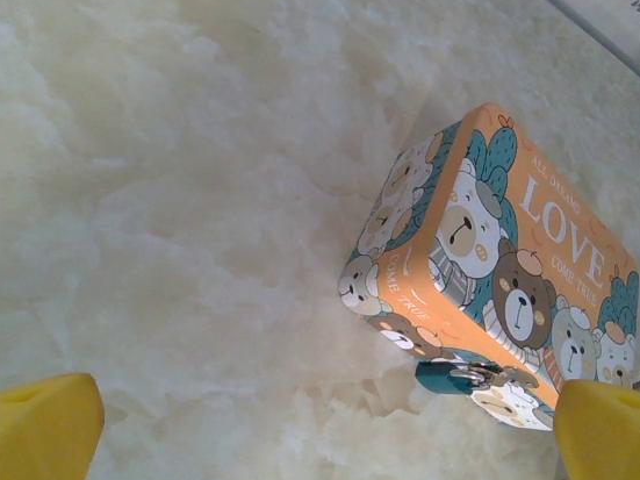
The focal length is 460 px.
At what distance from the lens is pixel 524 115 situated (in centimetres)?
41.5

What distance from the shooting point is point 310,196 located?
0.263 metres

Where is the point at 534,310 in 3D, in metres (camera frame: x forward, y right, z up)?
(0.234, 0.111, -0.036)

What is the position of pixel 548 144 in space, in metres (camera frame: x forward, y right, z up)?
(0.428, 0.217, 0.090)

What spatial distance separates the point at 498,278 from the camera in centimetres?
22.3

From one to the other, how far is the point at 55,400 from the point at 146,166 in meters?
0.153

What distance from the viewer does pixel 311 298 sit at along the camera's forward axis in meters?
0.249

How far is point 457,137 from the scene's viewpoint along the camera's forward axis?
0.830 feet

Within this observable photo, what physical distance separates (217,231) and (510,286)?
0.488ft

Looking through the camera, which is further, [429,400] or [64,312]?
[429,400]

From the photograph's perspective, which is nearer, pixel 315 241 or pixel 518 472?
pixel 315 241

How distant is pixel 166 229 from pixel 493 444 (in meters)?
0.247

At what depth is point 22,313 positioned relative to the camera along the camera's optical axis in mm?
177

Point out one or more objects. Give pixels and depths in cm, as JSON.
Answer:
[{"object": "table", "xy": [171, 184], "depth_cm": 22.0}, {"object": "bear-print box", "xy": [507, 253], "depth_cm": 23.2}]

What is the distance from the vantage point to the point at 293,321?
0.240 meters

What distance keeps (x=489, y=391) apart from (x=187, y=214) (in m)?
0.200

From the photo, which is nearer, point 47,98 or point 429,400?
point 47,98

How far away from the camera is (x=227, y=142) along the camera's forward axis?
0.794ft
